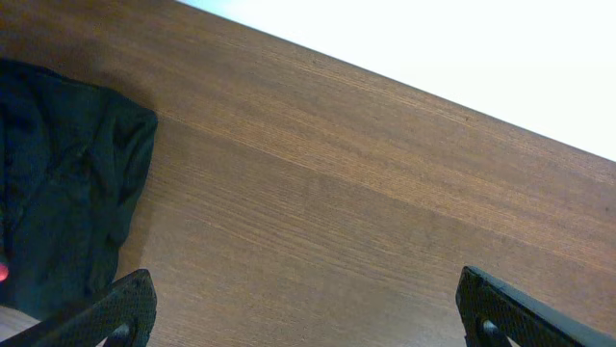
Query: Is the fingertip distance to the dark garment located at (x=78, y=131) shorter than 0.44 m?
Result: yep
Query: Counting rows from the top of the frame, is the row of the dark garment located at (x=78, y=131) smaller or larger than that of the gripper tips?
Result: smaller
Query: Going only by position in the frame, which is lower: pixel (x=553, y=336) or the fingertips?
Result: pixel (x=553, y=336)
